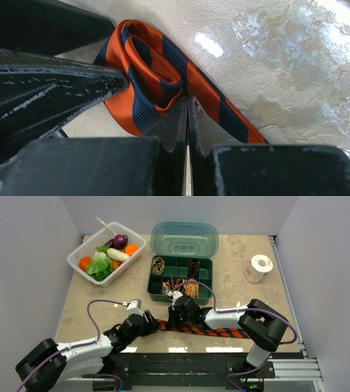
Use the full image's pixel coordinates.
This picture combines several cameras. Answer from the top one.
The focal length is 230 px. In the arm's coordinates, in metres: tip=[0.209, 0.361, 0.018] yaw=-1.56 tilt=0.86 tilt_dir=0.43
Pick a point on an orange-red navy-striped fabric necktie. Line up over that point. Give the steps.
Orange-red navy-striped fabric necktie: pixel (141, 98)
Going straight down, the gripper lands at: (187, 100)
Gap right in the picture ≈ -0.011 m
Gap up in the picture ≈ 0.007 m
Picture right, in the arm's axes = (cos(yaw), sin(yaw)) = (cos(-1.56), sin(-1.56)) = (0.011, -1.000)
Picture up, in the arm's axes = (-sin(yaw), cos(yaw)) = (1.000, 0.011)
Move = gap right * picture right + gap up * picture up = -0.011 * (0.011, -1.000) + 0.007 * (1.000, 0.011) = (0.007, 0.011) m
Target = tip + move = (0.209, 0.361) + (0.007, 0.011) = (0.216, 0.372) m
Length of the move = sqrt(0.007^2 + 0.011^2) = 0.013 m
Lined up already (within 0.02 m)? 0.013 < 0.02, so yes
